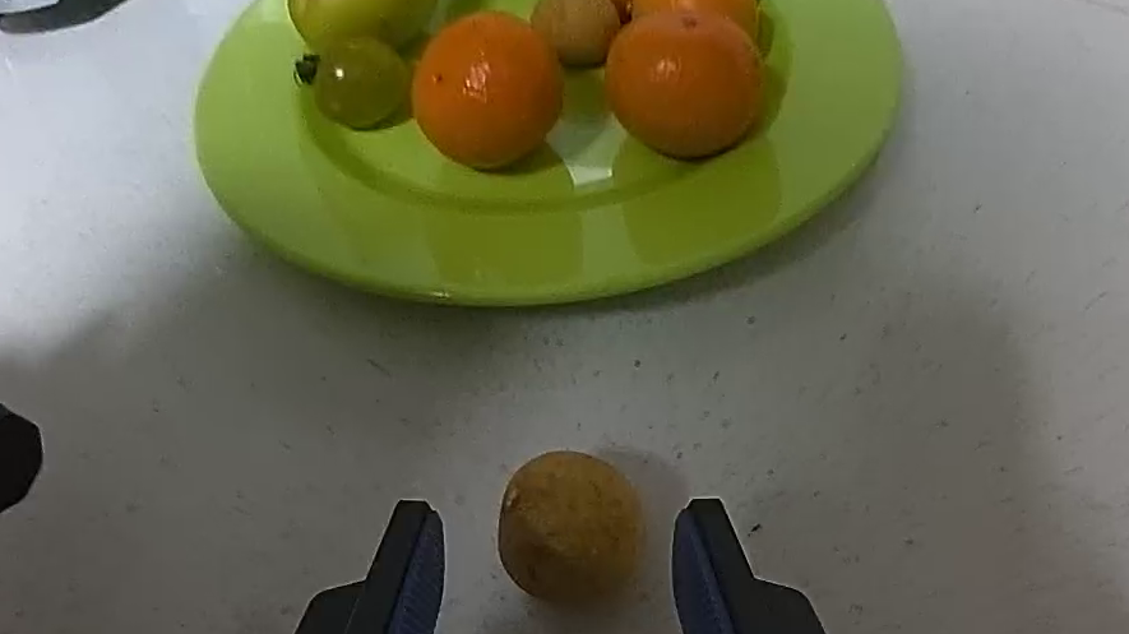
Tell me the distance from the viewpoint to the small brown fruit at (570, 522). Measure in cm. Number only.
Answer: 13
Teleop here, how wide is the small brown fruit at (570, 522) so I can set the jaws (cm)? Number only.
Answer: 3
